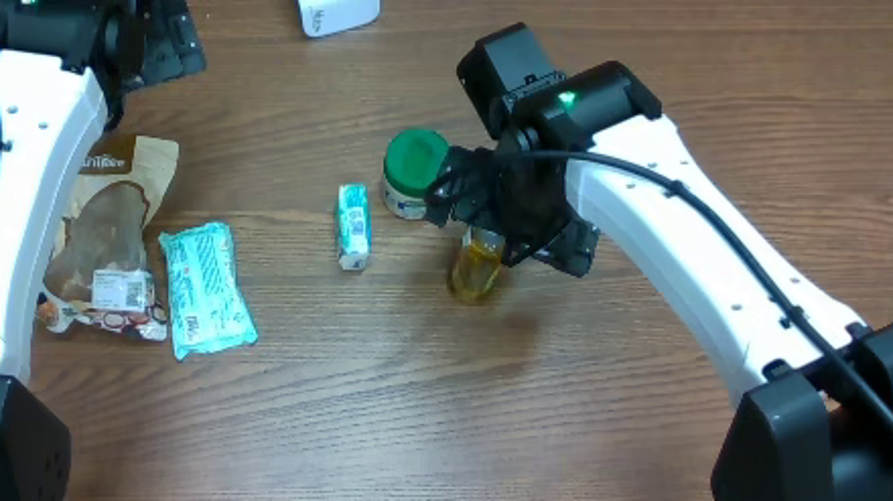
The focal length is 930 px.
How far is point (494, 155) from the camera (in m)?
0.751
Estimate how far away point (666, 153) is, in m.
0.531
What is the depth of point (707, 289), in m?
0.478
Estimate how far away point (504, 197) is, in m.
0.694
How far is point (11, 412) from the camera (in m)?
0.424
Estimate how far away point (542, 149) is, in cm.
57.2
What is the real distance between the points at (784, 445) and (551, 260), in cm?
33.1
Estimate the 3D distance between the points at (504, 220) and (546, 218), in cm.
4.0
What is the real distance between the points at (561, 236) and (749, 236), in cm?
24.8
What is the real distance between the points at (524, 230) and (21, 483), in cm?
42.1
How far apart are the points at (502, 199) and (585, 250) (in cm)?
10.1
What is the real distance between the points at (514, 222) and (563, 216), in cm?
5.3
